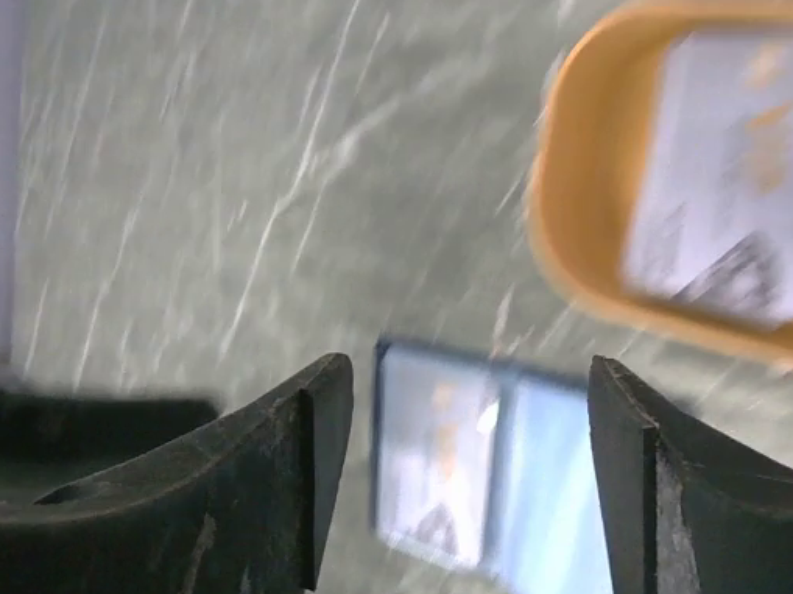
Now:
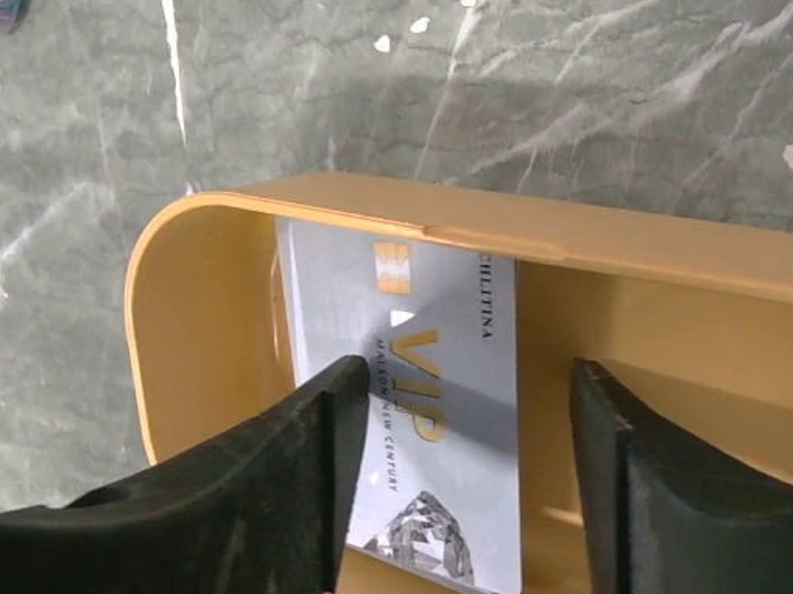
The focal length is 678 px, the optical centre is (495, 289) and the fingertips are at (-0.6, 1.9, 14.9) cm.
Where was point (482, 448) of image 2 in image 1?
out of view
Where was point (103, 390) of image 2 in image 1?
[418, 232]
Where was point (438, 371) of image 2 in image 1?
[784, 136]
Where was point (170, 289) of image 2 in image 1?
[571, 108]
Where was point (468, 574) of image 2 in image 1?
[771, 301]
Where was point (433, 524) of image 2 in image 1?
[746, 265]
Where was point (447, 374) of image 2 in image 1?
[792, 138]
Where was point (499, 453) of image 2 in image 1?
out of view
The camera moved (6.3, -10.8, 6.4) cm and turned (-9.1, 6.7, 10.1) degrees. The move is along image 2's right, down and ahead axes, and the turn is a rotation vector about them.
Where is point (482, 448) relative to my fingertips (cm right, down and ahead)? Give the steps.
Same point in image 1: out of view, so can't triangulate
Depth ≈ 14.4 cm
Right of the camera = (x − centre x) × depth / focal length = (482 − 495) × 14.4 / 678 = -0.3 cm
Down from the camera = (y − centre y) × depth / focal length = (448 − 289) × 14.4 / 678 = 3.4 cm
Offset = (right, down, depth) − fingertips = (-0.3, 3.4, 14.4) − (-0.6, 1.9, 14.9) = (0.3, 1.5, -0.5) cm
If I closed now, would that point be between the fingertips? yes
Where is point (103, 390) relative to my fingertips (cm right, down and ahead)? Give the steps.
Same point in image 1: (418, 232)
Lens distortion: small
Corrected for the turn = (418, 232) rotated by (9.1, -6.7, -10.1) degrees = (314, 142)
Shift in y = 142 − 390 = -248 px
Pixels from centre = 142 − 289 = -147 px
Depth = (focal length × move down − pixels from centre × move ahead) / shift = (678 × (-10.8) − (-147) × 6.4) / (-248) = (-7322.4 − (-940.8)) / (-248) = -6381.6 / (-248) = 25.7 cm
Right of the camera = (x − centre x) × depth / focal length = (103 − 495) × 25.7 / 678 = -14.9 cm
Down from the camera = (y − centre y) × depth / focal length = (390 − 289) × 25.7 / 678 = 3.8 cm
Offset = (right, down, depth) − fingertips = (-14.9, 3.8, 25.7) − (-0.6, 1.9, 14.9) = (-14.3, 1.9, 10.8) cm
If I closed now, would that point be between the fingertips? no
